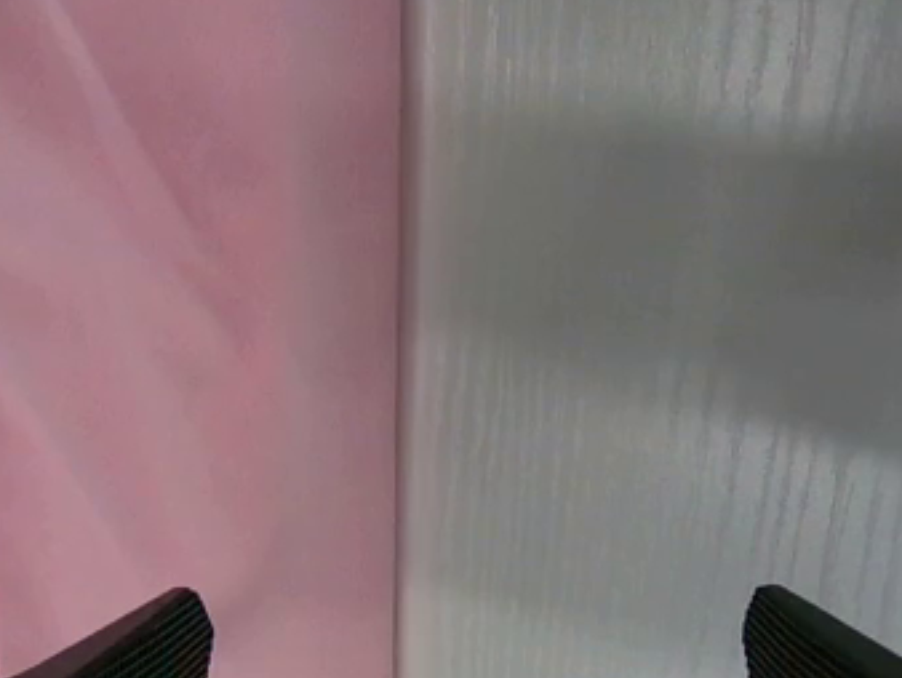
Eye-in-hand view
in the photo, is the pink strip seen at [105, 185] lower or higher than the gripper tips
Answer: higher
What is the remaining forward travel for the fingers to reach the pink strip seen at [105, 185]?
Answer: 102 mm
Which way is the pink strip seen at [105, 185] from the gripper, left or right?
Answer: left
